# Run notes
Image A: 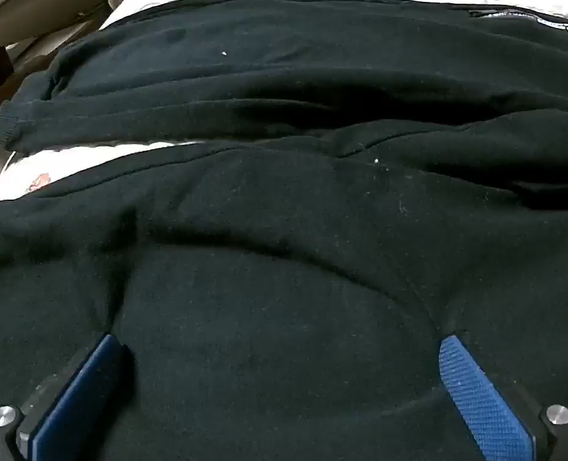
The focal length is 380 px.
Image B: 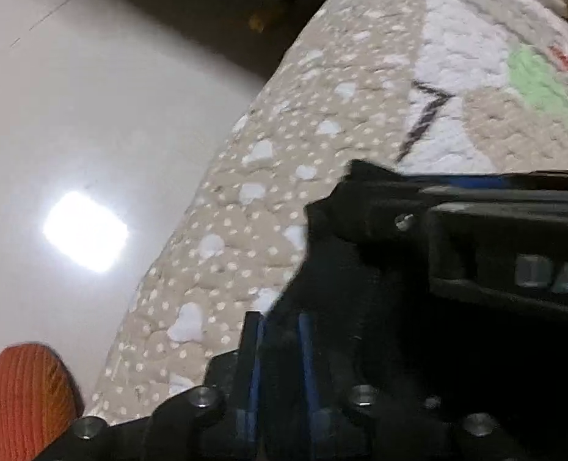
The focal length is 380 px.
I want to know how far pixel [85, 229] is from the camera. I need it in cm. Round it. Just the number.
44
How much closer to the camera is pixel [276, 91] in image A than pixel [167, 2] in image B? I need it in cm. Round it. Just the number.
45
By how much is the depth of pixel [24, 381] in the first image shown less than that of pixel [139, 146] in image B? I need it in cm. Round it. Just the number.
41
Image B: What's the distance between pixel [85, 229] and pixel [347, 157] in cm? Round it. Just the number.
40
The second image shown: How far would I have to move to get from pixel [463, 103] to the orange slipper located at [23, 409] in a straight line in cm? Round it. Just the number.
47
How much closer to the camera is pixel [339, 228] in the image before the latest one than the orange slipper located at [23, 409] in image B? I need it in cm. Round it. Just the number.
17
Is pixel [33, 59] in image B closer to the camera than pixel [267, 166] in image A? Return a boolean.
False
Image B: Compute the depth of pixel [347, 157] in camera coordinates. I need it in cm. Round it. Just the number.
18
